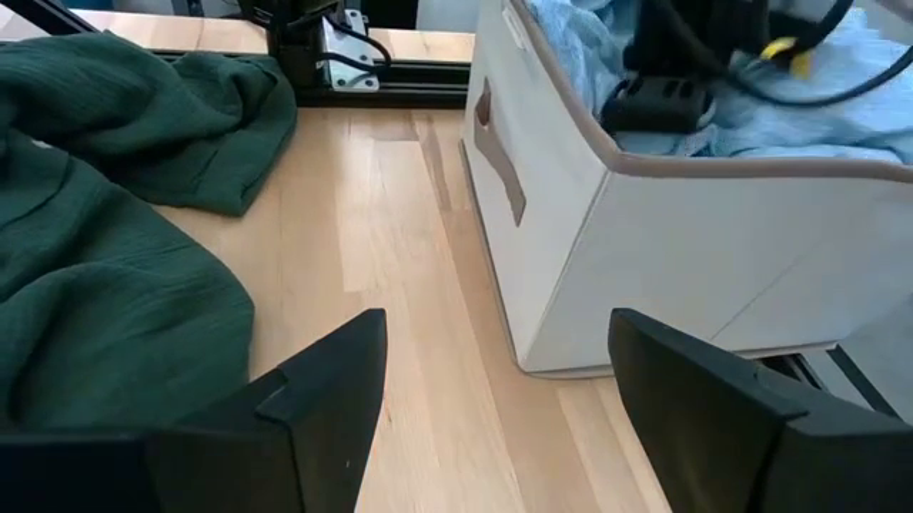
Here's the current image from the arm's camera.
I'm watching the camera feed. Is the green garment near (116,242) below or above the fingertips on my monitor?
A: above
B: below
A

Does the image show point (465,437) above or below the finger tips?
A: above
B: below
B

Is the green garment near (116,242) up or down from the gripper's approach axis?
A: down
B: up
A

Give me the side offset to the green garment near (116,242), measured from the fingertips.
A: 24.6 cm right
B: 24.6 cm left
B

